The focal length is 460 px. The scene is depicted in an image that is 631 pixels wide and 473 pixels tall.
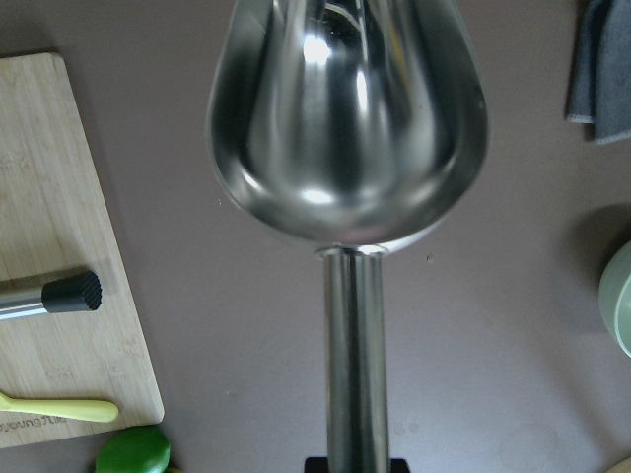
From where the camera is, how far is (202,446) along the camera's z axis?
1.516 ft

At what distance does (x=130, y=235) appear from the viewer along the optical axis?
385 millimetres

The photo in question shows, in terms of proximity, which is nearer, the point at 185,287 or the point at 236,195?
the point at 236,195

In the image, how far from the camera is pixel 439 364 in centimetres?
45.7

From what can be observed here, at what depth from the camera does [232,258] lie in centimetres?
40.0

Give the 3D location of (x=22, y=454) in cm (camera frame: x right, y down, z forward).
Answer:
(-28.6, 21.4, 44.0)

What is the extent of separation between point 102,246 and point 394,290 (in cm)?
25.7

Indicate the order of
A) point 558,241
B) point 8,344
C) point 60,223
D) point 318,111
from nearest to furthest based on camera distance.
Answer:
point 318,111
point 60,223
point 8,344
point 558,241

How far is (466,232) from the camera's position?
1.357 ft

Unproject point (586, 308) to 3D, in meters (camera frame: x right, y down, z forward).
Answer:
(0.268, 0.073, 0.452)

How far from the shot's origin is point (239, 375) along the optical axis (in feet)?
1.441

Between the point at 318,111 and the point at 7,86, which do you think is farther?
the point at 7,86

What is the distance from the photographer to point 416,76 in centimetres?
10.2

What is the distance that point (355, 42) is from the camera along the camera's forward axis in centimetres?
9.9

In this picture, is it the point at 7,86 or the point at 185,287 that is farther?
the point at 185,287

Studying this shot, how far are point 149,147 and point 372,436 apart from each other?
1.062 ft

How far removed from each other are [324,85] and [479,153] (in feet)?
0.143

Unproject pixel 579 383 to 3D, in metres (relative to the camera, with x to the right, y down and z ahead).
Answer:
(0.278, 0.158, 0.482)

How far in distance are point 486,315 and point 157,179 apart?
0.328m

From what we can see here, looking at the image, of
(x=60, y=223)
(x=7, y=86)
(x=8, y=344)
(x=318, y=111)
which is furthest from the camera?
(x=8, y=344)

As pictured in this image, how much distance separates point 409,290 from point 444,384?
0.117 m

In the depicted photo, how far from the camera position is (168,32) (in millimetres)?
339

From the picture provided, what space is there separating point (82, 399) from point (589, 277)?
0.489 meters
